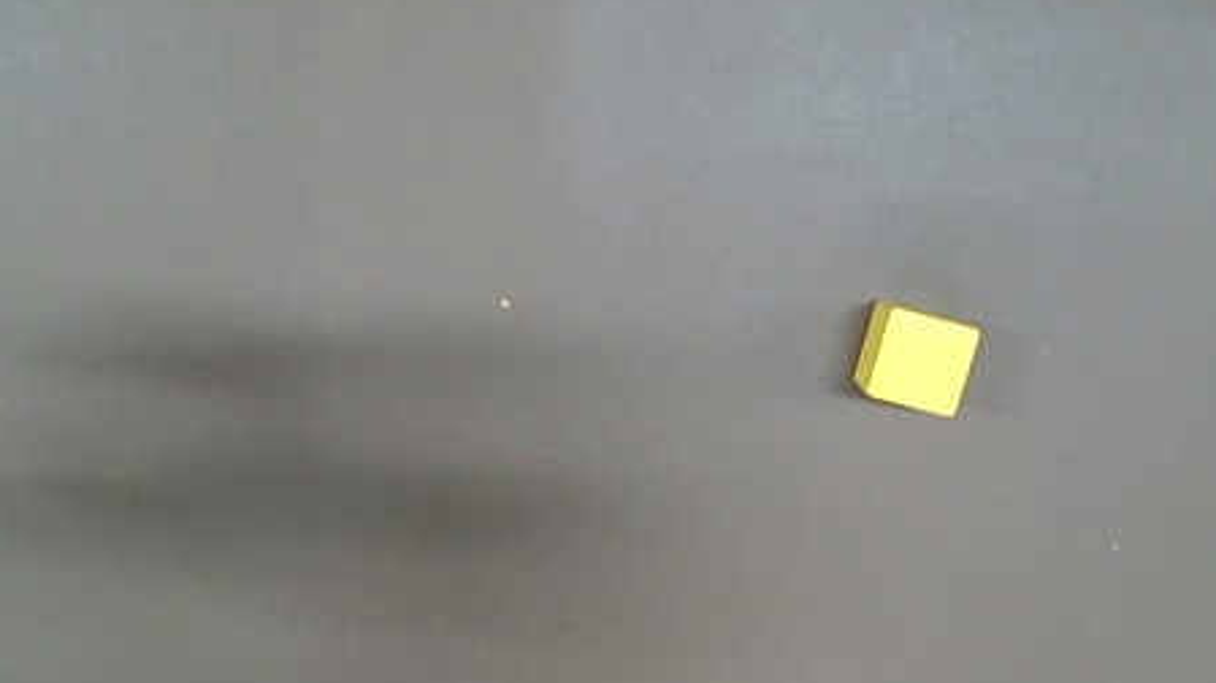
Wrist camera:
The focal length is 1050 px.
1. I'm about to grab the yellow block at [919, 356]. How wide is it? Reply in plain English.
Approximately 0.055 m.
